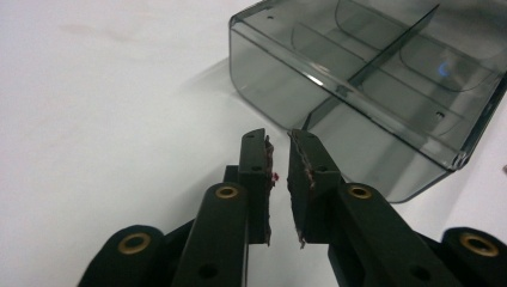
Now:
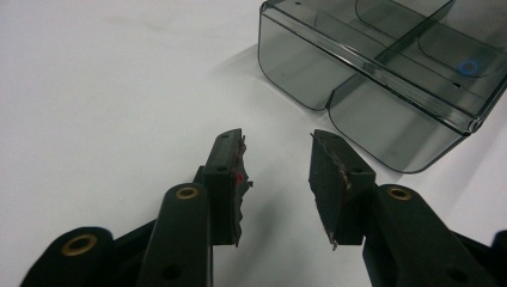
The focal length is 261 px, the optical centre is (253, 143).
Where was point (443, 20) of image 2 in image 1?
[424, 30]
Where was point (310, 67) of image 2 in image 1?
[283, 86]
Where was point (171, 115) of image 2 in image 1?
[135, 138]
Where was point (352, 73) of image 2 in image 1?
[326, 95]
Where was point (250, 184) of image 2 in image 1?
hidden
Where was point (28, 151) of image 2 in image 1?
out of view
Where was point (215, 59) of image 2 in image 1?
[187, 74]
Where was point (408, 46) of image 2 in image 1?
[389, 57]
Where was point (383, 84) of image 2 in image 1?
[359, 108]
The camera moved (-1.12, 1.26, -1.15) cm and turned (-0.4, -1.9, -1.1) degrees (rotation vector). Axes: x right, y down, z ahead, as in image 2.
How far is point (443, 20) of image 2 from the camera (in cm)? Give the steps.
Same point in image 1: (424, 30)
Lens distortion: small
Without the rotation = (424, 30) rotated by (0.4, 1.9, 1.1) degrees = (439, 29)
Parallax in y = 29 - 20 = 9 px, too small to triangulate
Depth by eye ~ 23.0 cm
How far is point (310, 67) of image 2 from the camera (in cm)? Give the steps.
Same point in image 1: (283, 86)
Lens distortion: small
Without the rotation = (283, 86) rotated by (0.4, 1.9, 1.1) degrees = (293, 85)
Parallax in y = 85 - 67 = 18 px
Pixels from centre = 85 - 143 = -58 px
Depth = (focal length * move down - pixels from centre * move ahead) / parallax = (261 * 1.26 - (-58) * (-1.15)) / 18 = (328.86 - 66.7) / 18 = 262.16 / 18 = 14.6 cm
